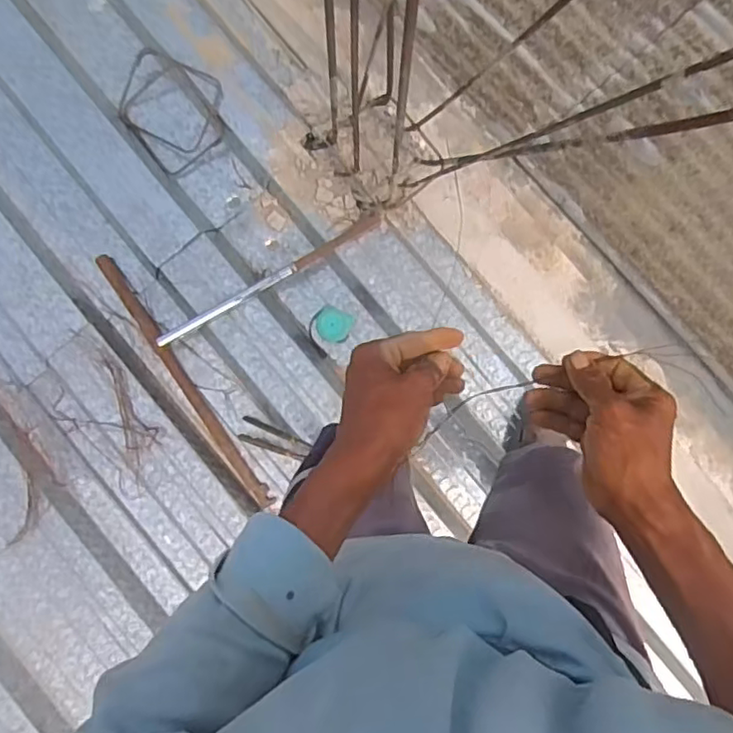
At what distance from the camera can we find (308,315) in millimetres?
1450

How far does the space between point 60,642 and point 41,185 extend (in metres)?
1.095

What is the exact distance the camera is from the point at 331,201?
4.603 ft

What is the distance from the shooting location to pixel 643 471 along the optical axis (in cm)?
41.9

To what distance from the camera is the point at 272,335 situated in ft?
4.624

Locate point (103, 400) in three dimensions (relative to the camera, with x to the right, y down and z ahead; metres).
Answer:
(-0.609, 0.076, 1.413)

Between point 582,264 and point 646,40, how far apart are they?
2.483ft

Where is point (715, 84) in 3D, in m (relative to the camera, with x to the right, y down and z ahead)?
(1.080, -0.875, 1.916)

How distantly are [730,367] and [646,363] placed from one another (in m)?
0.365

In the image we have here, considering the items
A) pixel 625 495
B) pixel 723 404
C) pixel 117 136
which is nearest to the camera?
pixel 625 495

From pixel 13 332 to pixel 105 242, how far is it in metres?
0.298

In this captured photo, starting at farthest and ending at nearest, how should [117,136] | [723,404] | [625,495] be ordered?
[723,404] > [117,136] > [625,495]

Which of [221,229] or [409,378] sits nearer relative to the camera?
[409,378]

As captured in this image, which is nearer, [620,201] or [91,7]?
[91,7]

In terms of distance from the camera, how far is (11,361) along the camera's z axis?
1428 mm

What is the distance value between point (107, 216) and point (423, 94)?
969 mm

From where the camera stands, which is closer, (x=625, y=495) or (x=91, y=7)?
(x=625, y=495)

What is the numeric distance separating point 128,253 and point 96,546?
692 mm

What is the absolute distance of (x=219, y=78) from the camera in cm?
141.1

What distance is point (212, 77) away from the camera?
1411 mm

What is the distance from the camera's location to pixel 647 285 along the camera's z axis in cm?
182.3

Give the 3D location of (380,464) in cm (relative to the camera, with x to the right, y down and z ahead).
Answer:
(0.9, 6.8, 43.0)

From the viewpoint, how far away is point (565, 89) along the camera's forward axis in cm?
192.4
